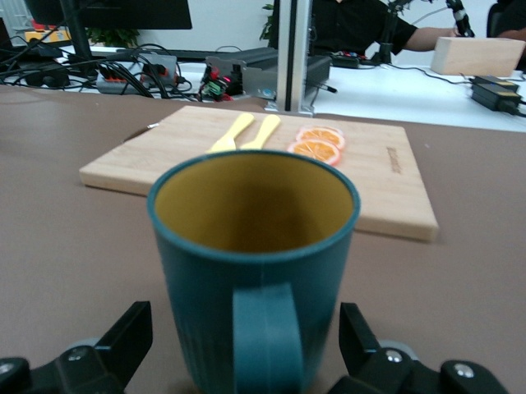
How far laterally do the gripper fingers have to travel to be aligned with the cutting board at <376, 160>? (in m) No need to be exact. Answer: right 0.13 m
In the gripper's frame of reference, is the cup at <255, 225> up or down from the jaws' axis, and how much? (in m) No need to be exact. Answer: up 0.05 m
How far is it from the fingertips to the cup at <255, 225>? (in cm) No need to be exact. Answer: 5 cm
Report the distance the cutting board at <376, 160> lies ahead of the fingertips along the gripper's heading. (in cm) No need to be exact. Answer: 19 cm
